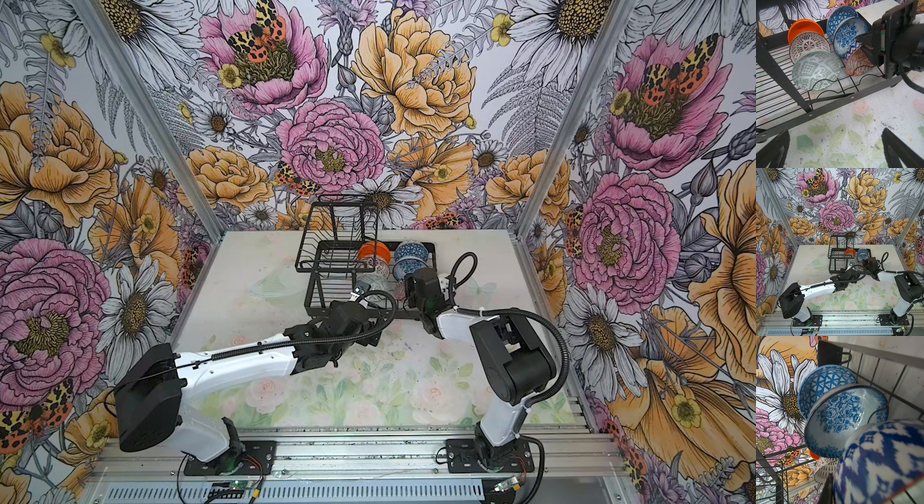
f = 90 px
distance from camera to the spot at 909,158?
About 0.067 m
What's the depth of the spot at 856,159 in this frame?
About 0.211 m
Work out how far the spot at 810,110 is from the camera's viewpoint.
About 0.196 m
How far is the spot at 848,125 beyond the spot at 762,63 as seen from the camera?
About 0.168 m
